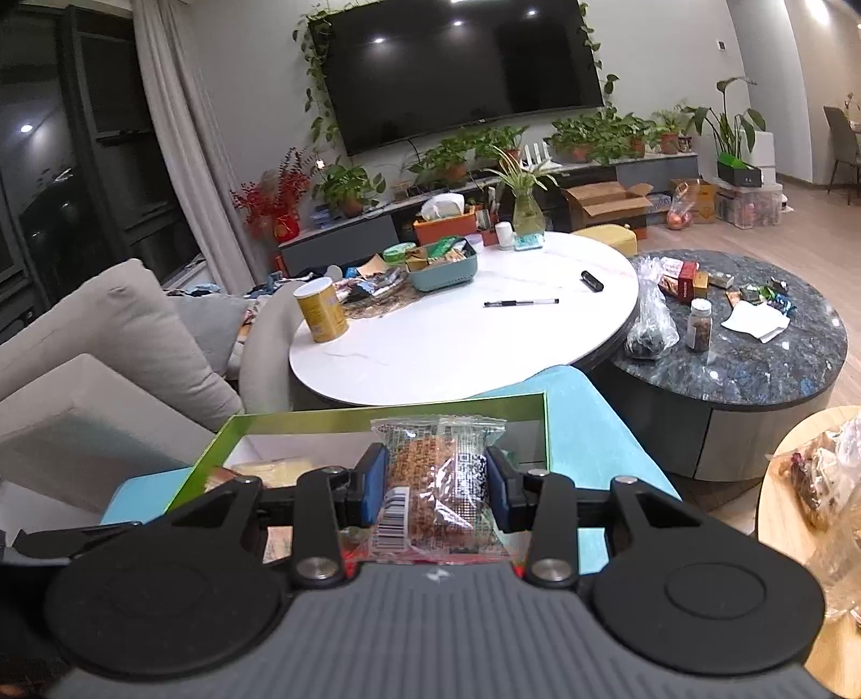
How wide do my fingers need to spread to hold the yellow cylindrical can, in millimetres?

Around 81 mm across.

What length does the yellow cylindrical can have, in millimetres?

Approximately 132 mm.

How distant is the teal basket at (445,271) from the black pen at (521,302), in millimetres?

~212 mm

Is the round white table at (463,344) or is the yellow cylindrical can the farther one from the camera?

That's the yellow cylindrical can.

